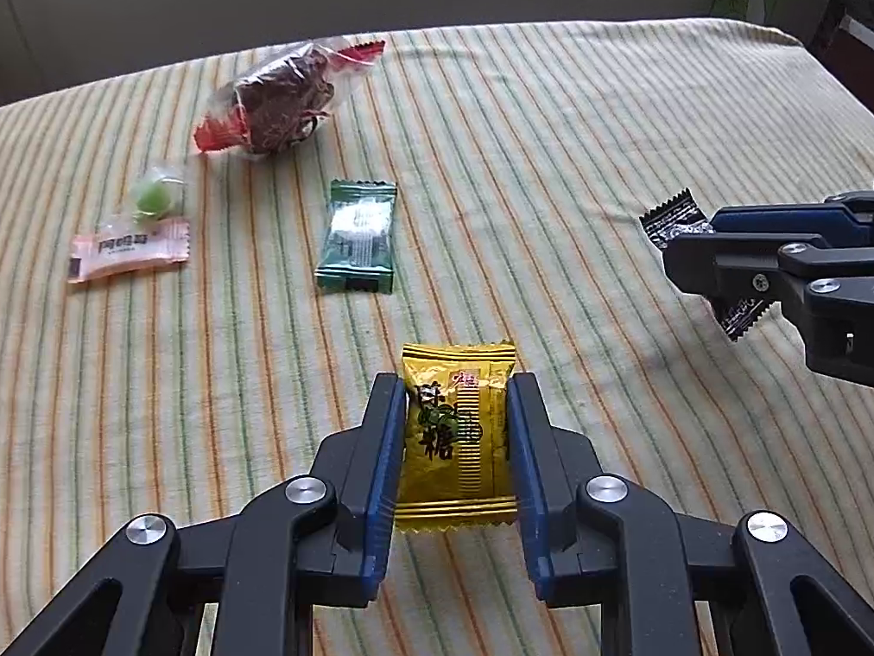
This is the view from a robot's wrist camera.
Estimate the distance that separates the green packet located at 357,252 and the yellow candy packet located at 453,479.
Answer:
88 mm.
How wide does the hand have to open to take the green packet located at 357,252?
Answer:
22 mm.
